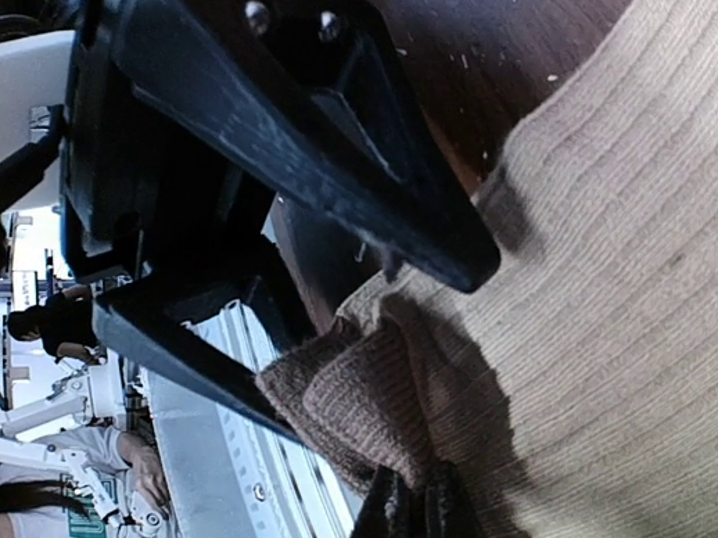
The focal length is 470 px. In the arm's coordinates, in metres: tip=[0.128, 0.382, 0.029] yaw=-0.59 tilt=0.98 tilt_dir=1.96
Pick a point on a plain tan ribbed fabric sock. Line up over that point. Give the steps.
Plain tan ribbed fabric sock: pixel (634, 397)
Going straight down, the gripper lands at: (474, 460)
Error right in the image ≈ 0.041 m
Error up in the image ≈ 0.023 m
Image right, in the arm's axes = (cos(yaw), sin(yaw)) = (cos(-0.59), sin(-0.59)) = (0.831, -0.556)
Image up, in the arm's axes = (-sin(yaw), cos(yaw)) = (0.556, 0.831)
Move = error right * image right + error up * image up = 0.041 * (0.831, -0.556) + 0.023 * (0.556, 0.831) = (0.047, -0.004) m
New position = tip + move = (0.128, 0.382) + (0.047, -0.004) = (0.175, 0.378) m
Distance to move = sqrt(0.047^2 + (-0.004)^2) = 0.047 m
Already lined up (within 0.02 m)? 0.047 >= 0.02, so no
